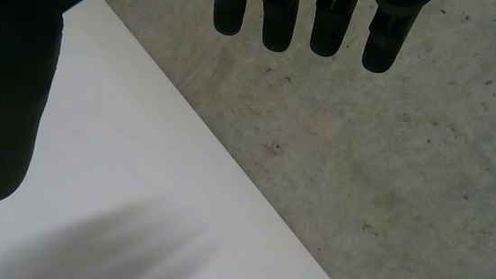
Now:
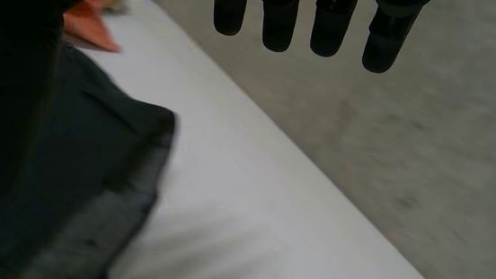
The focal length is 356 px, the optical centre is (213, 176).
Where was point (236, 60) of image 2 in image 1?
out of view
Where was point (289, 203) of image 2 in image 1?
[157, 136]
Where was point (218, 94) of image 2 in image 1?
[97, 25]
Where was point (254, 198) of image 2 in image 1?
[116, 125]
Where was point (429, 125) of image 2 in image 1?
[297, 77]
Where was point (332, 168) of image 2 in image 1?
[210, 115]
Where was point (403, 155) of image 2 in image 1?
[273, 105]
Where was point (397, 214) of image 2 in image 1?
[264, 161]
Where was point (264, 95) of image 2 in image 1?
[149, 36]
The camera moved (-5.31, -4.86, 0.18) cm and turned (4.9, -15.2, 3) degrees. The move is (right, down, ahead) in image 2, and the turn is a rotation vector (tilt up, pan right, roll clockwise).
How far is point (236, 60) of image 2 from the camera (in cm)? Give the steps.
Same point in image 1: out of view, so can't triangulate
Depth ≈ 76.3 cm
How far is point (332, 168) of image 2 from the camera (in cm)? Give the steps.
Same point in image 1: (210, 115)
Lens distortion: small
Corrected for the turn = (210, 115) rotated by (-4.9, 15.2, -3) degrees = (303, 142)
Shift in x = 303 - 332 = -29 px
Pixels from centre = 303 - 213 = 90 px
Depth = (focal length × move right - pixels from centre × move ahead) / shift = (356 × (-5.31) - 90 × 0.18) / (-29) = (-1890.36 - 16.2) / (-29) = -1906.56 / (-29) = 65.7 cm
